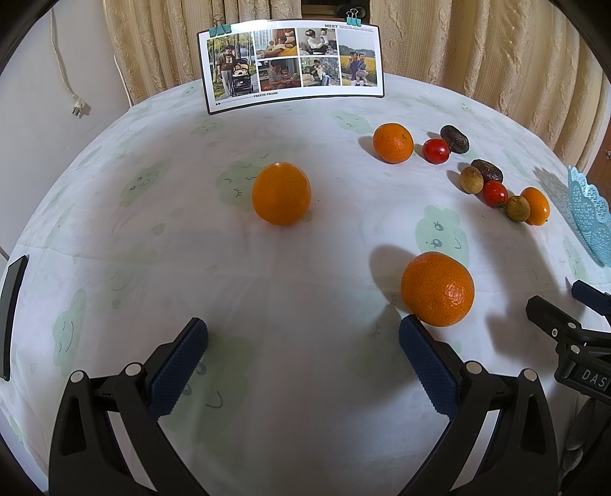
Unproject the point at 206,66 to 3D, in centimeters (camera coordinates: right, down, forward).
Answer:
(-14.1, -27.1, 24.1)

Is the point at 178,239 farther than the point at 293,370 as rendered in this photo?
Yes

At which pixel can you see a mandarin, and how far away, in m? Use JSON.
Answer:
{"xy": [437, 289], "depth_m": 0.091}

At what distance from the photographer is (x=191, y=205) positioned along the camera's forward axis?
0.168 metres

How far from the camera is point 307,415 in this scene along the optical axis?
8.8cm

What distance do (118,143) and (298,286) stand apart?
1.313 ft

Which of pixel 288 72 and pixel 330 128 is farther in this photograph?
pixel 288 72

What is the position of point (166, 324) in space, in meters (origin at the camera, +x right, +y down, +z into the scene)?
(-0.078, 0.041, 0.113)

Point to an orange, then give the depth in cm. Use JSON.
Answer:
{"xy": [282, 193], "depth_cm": 13.3}

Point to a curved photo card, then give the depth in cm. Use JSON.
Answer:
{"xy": [294, 65], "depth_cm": 27.2}

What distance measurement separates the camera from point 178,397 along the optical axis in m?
0.070

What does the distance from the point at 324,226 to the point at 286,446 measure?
5.12 inches

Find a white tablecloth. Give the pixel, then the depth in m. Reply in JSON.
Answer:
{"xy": [306, 267], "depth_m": 0.134}

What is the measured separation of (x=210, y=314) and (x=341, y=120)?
25.8 centimetres

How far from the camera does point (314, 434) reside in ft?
0.272

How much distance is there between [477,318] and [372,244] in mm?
84

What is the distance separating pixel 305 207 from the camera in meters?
0.143

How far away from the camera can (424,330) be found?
89 millimetres

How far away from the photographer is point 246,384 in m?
0.097

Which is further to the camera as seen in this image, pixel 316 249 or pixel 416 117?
pixel 416 117

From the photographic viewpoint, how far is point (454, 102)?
1.165 feet
